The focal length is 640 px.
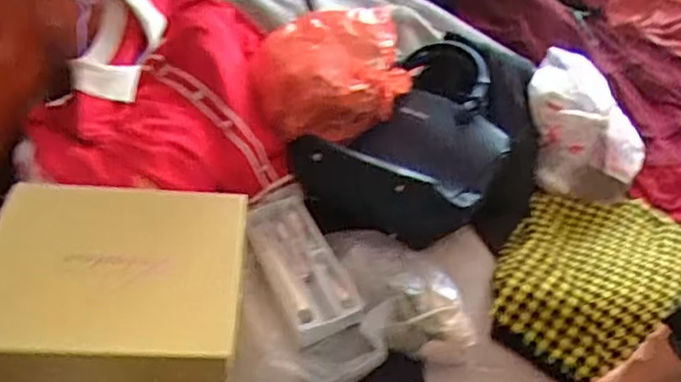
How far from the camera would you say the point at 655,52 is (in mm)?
1305

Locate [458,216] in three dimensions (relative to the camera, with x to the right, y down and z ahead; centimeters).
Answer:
(17.1, 3.7, 93.5)

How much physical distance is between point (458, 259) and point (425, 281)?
7.8cm

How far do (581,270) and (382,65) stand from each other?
17.45 inches

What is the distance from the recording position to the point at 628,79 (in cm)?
123.1

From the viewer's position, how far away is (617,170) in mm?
1047

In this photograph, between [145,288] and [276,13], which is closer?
[145,288]

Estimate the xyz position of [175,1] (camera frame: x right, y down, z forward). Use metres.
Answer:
(-0.287, -0.331, 1.111)

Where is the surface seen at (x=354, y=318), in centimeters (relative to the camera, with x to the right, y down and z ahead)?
(1.8, 16.8, 84.9)

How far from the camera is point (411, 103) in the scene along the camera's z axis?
1044 millimetres

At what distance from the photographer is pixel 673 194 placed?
1066mm

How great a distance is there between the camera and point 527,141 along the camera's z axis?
102.6 cm

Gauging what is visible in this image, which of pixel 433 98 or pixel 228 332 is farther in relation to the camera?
pixel 433 98

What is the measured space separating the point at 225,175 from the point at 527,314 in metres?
0.463

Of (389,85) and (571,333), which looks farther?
(389,85)

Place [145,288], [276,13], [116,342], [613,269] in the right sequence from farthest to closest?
[276,13]
[613,269]
[145,288]
[116,342]

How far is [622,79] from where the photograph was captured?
1.225 m

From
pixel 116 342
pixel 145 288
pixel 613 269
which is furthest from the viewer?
pixel 613 269

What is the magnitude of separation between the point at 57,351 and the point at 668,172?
3.197 ft

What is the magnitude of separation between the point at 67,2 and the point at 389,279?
60.4 cm

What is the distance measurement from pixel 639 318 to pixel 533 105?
387 millimetres

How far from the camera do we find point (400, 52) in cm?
110.6

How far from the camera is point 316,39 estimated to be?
102.7cm
